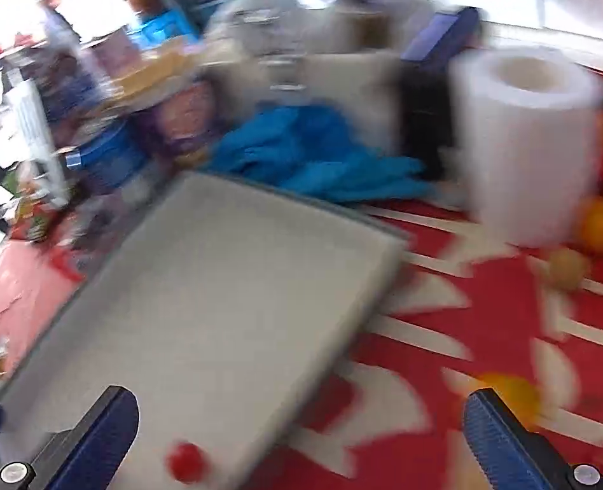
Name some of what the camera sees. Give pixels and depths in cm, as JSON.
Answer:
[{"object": "paper roll", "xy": [527, 147], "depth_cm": 16.7}, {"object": "small red tomato", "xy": [187, 464], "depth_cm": 17.5}, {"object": "tray", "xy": [206, 313], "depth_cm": 25.6}]

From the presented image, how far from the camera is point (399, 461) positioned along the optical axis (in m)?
0.162

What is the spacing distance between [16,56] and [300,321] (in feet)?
1.344

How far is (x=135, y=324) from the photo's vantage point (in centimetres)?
27.1

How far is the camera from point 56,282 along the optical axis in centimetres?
35.8

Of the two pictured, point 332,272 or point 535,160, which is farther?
point 332,272

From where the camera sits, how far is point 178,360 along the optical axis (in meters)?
0.238

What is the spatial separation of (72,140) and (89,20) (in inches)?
105.42

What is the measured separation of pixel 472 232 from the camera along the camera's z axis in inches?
9.21

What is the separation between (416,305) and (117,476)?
21.1 centimetres

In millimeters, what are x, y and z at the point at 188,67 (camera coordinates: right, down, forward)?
(-86, -139, 273)

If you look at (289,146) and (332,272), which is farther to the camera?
(289,146)

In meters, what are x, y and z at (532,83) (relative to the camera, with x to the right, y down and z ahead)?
(0.123, -0.089, 0.172)

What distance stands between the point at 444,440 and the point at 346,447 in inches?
1.90

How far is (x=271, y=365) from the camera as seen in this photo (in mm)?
216

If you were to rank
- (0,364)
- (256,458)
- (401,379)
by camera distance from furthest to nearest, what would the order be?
(0,364) → (401,379) → (256,458)

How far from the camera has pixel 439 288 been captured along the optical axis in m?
0.217

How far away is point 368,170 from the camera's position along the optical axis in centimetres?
25.6
